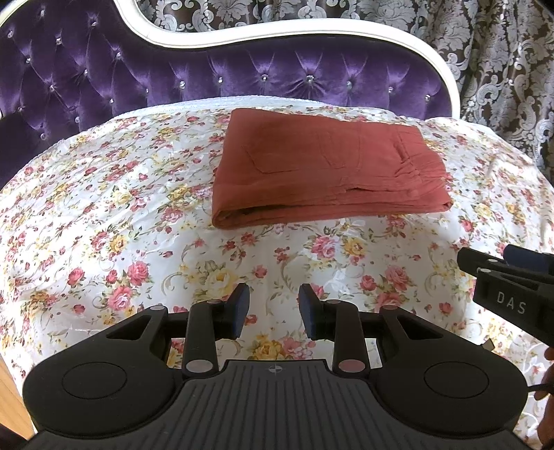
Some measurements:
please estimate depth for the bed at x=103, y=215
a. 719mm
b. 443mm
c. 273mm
c
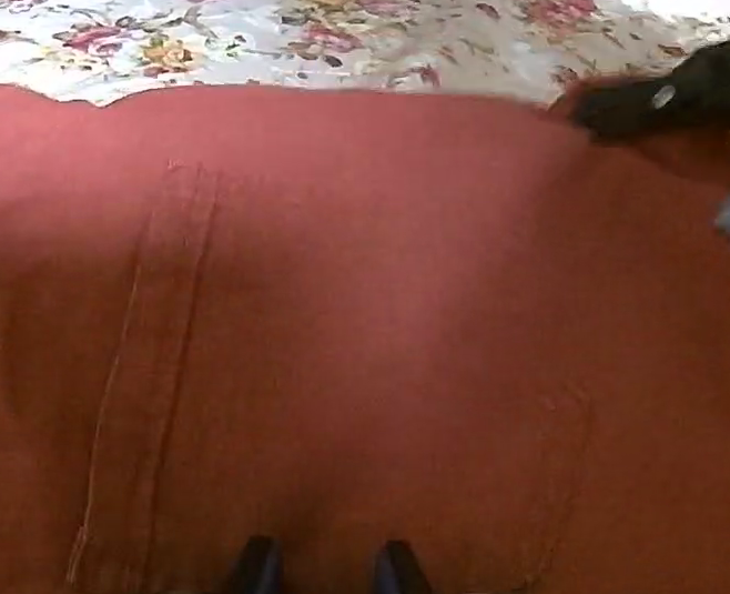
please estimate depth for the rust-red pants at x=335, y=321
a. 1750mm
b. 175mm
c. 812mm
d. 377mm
b
